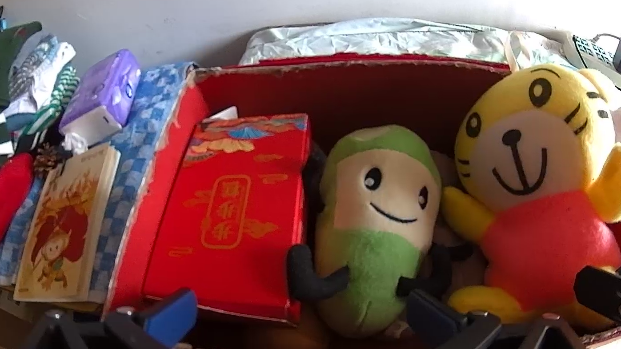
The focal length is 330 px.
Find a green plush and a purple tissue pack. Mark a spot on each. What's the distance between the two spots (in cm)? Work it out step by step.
Green plush: at (375, 227), depth ≈ 17.1 cm
Purple tissue pack: at (104, 94), depth ≈ 38.1 cm
Difference across the image ≈ 36.3 cm
Depth difference = 38.1 − 17.1 = 21.0 cm
Straight-line distance = √(difference across the image² + depth difference²) = √(36.3² + 21.0²) = 41.9 cm
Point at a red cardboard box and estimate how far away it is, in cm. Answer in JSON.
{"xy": [153, 191], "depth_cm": 17.4}
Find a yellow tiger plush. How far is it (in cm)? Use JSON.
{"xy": [531, 165], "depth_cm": 15.3}
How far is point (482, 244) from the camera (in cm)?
19.7
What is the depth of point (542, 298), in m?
0.149
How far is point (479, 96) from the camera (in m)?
0.216
